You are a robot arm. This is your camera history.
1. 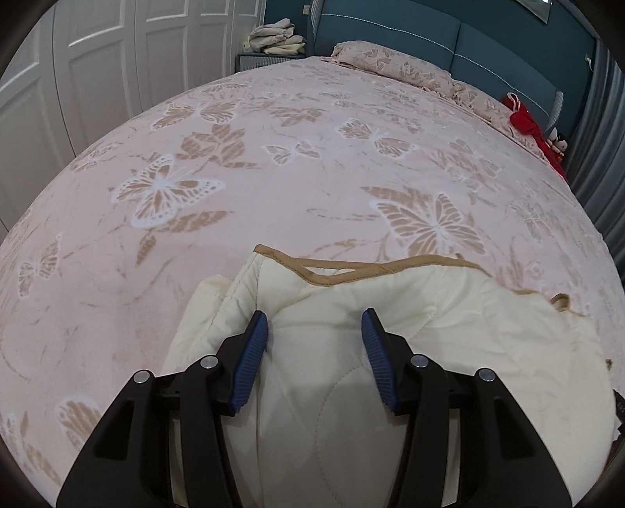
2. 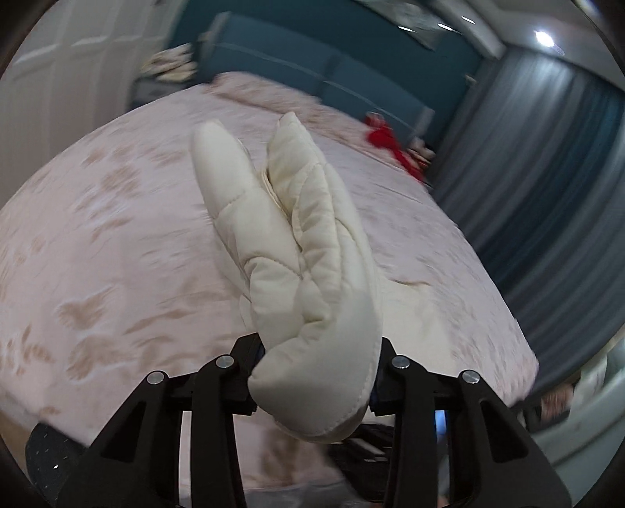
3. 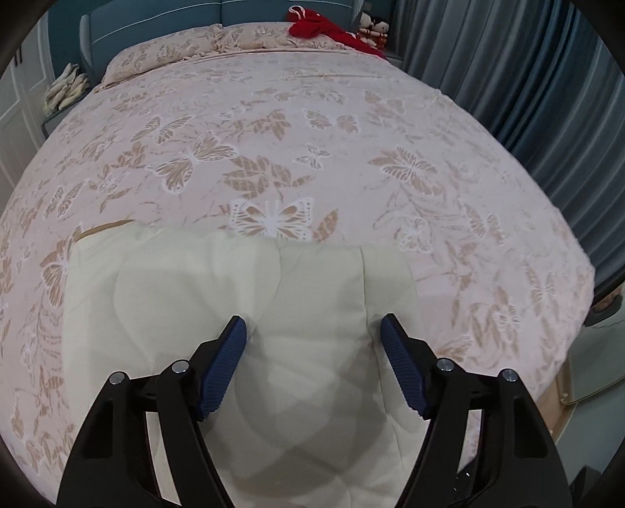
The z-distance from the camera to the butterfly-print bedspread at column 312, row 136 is 16.3 in.
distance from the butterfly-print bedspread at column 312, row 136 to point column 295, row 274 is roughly 13.5 in
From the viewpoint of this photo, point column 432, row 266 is 11.2 in away.
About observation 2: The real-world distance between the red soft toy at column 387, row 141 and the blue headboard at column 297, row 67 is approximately 34.5 in.
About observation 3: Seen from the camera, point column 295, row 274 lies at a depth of 6.4 in.
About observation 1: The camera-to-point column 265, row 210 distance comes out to 7.7 in.
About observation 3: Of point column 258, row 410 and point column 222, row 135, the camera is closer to point column 258, row 410.
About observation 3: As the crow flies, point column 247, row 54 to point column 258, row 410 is 49.7 in.
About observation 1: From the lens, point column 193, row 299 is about 5.1 in away.
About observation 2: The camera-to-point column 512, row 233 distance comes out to 49.2 in.
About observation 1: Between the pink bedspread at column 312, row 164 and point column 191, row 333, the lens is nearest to point column 191, row 333.
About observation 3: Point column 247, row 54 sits 31.8 in from the camera.
